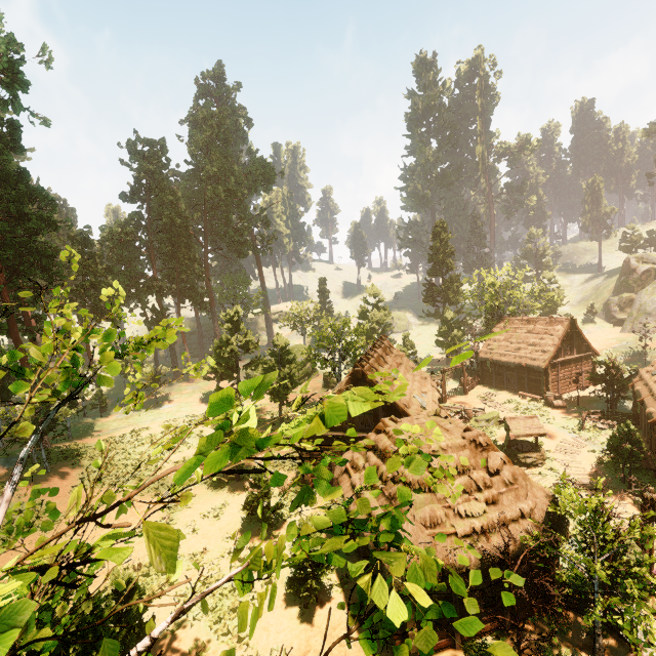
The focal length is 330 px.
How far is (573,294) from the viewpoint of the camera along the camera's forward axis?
73.4m

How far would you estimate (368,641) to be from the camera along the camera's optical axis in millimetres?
3975

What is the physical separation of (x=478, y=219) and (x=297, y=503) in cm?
8678

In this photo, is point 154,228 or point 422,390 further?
point 154,228

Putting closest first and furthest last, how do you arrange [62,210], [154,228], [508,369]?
[508,369], [154,228], [62,210]

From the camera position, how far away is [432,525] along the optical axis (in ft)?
35.1

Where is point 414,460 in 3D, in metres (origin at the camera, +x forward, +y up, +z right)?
(4.53, -1.83, 1.20)

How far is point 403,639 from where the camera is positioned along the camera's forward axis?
1077 cm

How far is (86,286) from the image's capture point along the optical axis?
40.0 m

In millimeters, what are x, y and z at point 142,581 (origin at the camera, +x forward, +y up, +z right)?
(15164, -11728, -8553)

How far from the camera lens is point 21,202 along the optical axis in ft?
94.7

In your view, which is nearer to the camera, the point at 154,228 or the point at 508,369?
the point at 508,369

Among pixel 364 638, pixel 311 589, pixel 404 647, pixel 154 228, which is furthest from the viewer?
pixel 154 228

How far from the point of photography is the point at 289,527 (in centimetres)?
486

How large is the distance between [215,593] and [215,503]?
275 inches

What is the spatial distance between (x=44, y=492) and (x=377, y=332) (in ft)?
154

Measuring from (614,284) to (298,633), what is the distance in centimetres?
7672

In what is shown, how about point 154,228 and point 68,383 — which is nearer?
point 68,383

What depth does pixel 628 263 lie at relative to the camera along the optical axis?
56125 millimetres

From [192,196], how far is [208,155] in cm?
690

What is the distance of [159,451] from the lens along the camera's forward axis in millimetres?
5320

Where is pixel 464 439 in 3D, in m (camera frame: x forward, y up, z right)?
(12.67, -4.30, 5.29)

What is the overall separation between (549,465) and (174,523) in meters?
23.6
